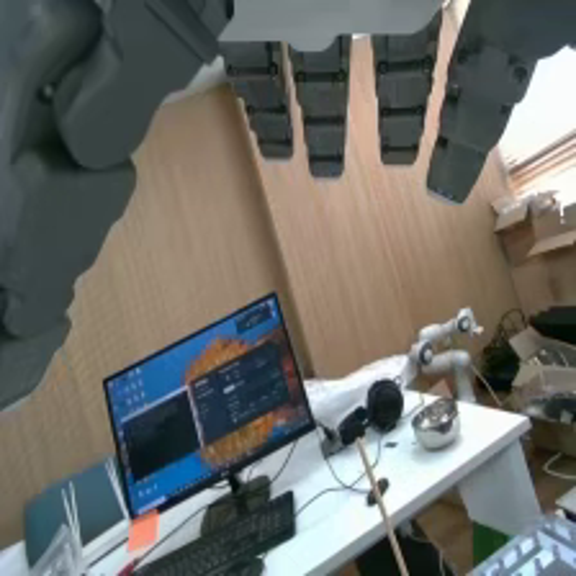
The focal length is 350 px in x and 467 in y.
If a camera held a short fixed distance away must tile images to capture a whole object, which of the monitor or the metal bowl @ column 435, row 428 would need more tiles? The monitor
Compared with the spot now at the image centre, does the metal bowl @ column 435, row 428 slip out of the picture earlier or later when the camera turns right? Later
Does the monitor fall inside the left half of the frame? Yes
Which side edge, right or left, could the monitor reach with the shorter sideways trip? Left
